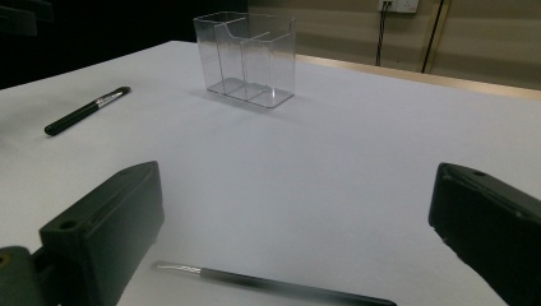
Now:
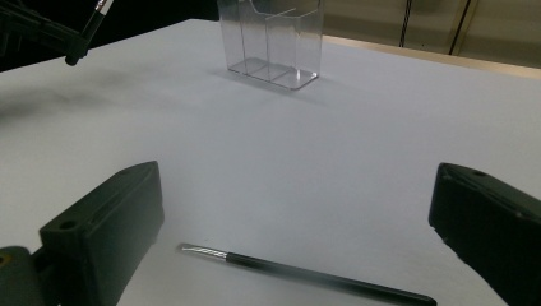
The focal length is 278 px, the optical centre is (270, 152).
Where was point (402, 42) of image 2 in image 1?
[378, 60]
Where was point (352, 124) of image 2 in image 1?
[325, 139]
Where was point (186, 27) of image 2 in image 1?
[168, 48]
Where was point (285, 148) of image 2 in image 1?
[260, 165]
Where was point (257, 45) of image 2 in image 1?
[233, 66]
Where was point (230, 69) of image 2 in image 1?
[209, 89]
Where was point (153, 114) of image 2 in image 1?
[132, 134]
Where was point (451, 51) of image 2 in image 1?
[423, 68]
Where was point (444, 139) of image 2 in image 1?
[410, 151]
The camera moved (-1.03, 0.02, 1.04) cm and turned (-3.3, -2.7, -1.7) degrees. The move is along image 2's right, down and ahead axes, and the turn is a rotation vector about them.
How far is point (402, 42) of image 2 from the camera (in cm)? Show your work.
Match in image 1: (378, 60)
Lens distortion: small
Corrected for the turn = (378, 60) rotated by (3.3, 2.7, 1.7) degrees = (399, 43)
Parallax in x = 399 - 402 = -3 px, too small to triangulate
Estimated depth ~ 136.6 cm
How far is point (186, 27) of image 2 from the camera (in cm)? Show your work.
Match in image 1: (168, 48)
Lens distortion: small
Corrected for the turn = (168, 48) rotated by (3.3, 2.7, 1.7) degrees = (184, 28)
Parallax in x = 184 - 186 = -2 px, too small to triangulate
Estimated depth ~ 60.8 cm
